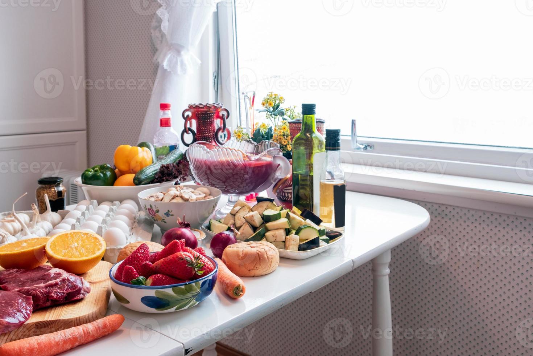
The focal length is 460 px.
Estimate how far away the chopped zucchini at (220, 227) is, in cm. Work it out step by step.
Endpoints: (209, 221), (227, 230)
True size ≈ 4.2 cm
Size in the image = sqrt((227 - 209)^2 + (230 - 221)^2) = 20 px
Depth = focal length * true size / size in the image = 460 * 4.2 / 20 = 96.6 cm
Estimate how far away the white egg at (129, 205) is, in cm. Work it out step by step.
Endpoints: (120, 203), (138, 209)
True size ≈ 4.7 cm
Size in the image = sqrt((138 - 120)^2 + (209 - 203)^2) = 19 px
Depth = focal length * true size / size in the image = 460 * 4.7 / 19 = 113.8 cm
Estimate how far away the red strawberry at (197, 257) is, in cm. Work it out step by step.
Endpoints: (186, 246), (198, 278)
True size ≈ 5.1 cm
Size in the image = sqrt((198 - 186)^2 + (278 - 246)^2) = 34 px
Depth = focal length * true size / size in the image = 460 * 5.1 / 34 = 69.0 cm
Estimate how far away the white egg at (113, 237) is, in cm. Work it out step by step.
Endpoints: (102, 237), (126, 237)
True size ≈ 4.4 cm
Size in the image = 126 - 102 = 24 px
Depth = focal length * true size / size in the image = 460 * 4.4 / 24 = 84.3 cm
